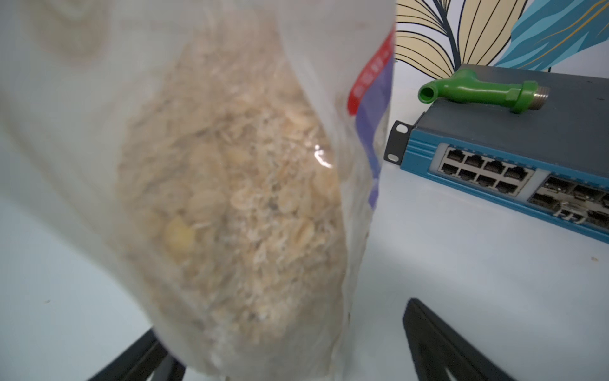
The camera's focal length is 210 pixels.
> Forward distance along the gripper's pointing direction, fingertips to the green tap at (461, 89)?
approximately 18.7 centimeters
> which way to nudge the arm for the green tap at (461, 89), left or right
right
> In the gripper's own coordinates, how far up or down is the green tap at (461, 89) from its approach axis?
up by 7.3 centimeters
